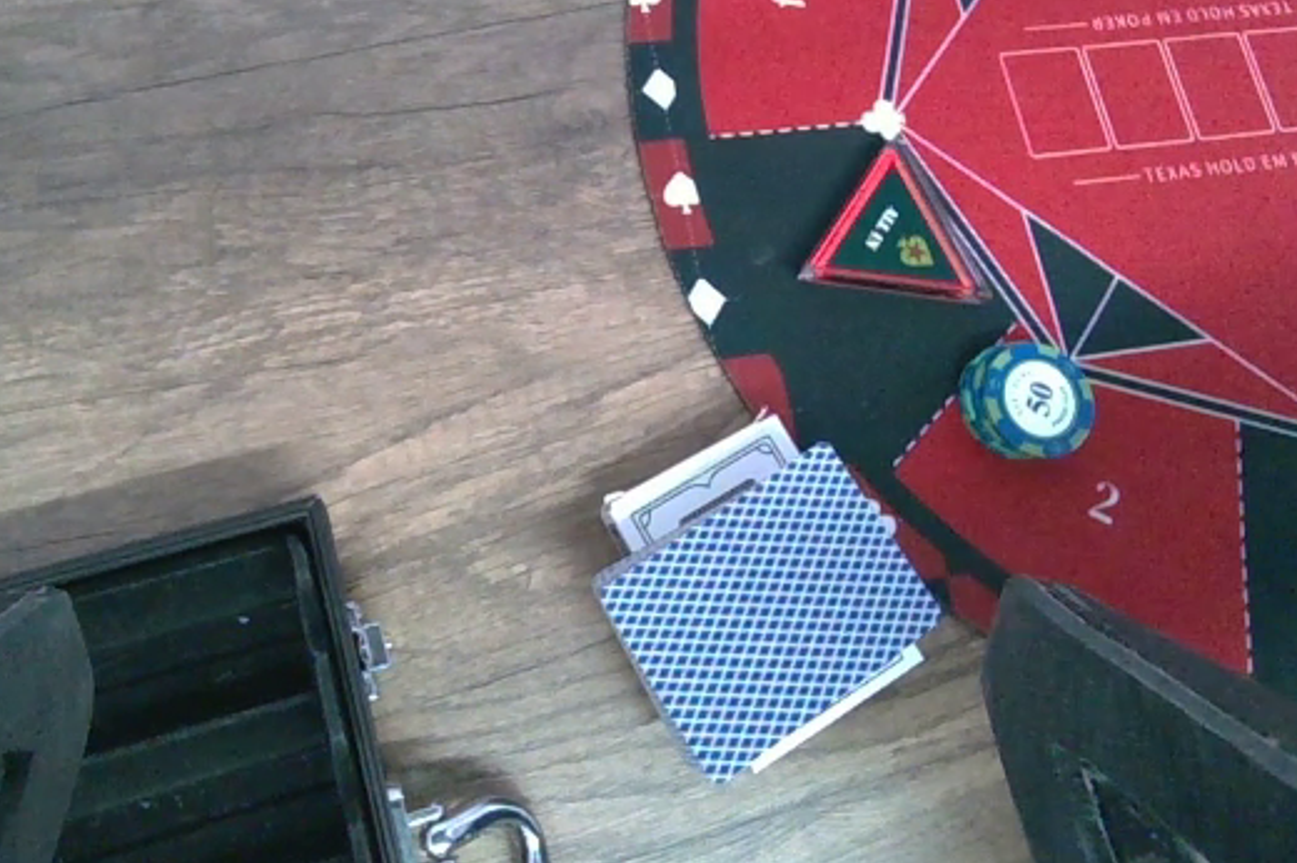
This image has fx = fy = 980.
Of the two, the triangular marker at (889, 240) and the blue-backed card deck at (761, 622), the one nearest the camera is the blue-backed card deck.
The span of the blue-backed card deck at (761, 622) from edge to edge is 8.6 centimeters.
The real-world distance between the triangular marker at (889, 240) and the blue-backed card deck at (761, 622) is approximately 15.1 centimeters.
